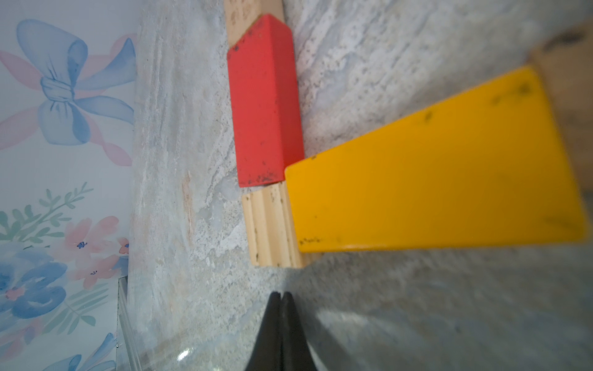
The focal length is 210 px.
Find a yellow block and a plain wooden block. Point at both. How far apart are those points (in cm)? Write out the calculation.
Yellow block: pixel (458, 176), depth ≈ 4.2 cm
Plain wooden block: pixel (266, 204), depth ≈ 8.3 cm
Difference across the image ≈ 4.3 cm
Depth difference = 8.3 - 4.2 = 4.1 cm
Total distance = √(difference across the image² + depth difference²) = √(4.3² + 4.1²) = 5.9 cm
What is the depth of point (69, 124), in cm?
29.4
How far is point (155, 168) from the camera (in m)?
0.23
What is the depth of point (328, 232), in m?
0.06
